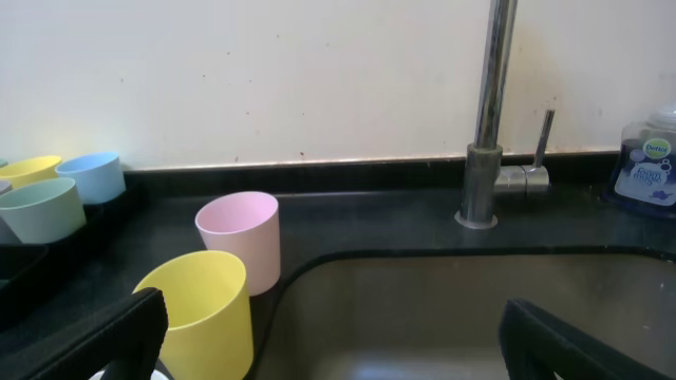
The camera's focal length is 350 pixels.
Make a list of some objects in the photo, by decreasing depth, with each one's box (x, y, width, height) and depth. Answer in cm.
1. yellow cup: [0, 155, 61, 34]; 46.3 cm
2. light blue cup: [56, 152, 70, 53]; 44.4 cm
3. soap dispenser bottle: [604, 103, 72, 115]; 38.8 cm
4. light green cup: [0, 178, 86, 66]; 36.6 cm
5. metal faucet: [455, 0, 100, 229]; 36.3 cm
6. sink: [251, 251, 425, 129]; 34.7 cm
7. pink cup: [195, 192, 86, 104]; 34.3 cm
8. black tray: [0, 184, 148, 147]; 32.9 cm
9. yellow cup: [134, 250, 119, 130]; 20.3 cm

